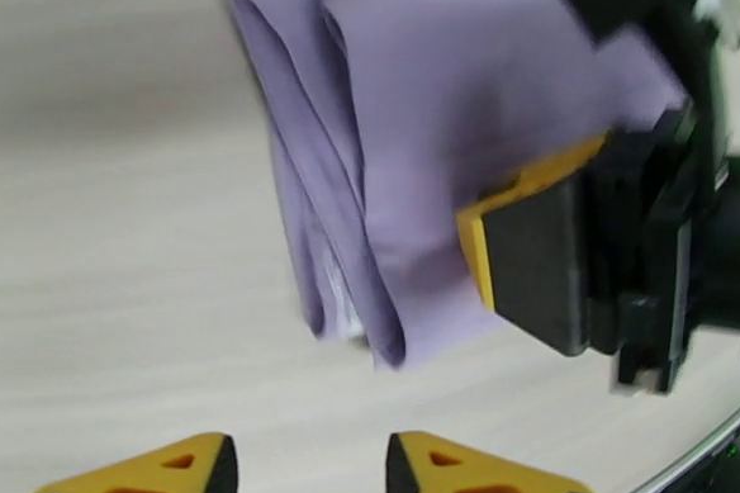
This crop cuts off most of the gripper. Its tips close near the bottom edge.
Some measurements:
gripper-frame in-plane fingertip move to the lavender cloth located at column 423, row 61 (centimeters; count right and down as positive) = 4.9, -4.3
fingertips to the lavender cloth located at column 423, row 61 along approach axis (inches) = 5.7
